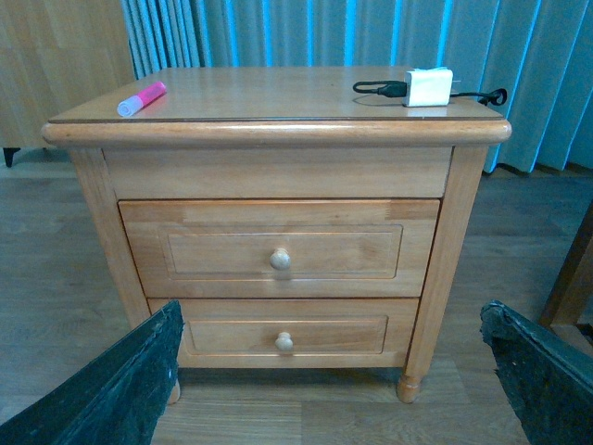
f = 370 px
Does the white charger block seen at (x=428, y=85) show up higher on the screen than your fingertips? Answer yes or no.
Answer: yes
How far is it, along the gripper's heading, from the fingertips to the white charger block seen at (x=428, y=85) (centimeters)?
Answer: 35.7
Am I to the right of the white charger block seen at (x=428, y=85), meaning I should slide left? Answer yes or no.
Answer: no
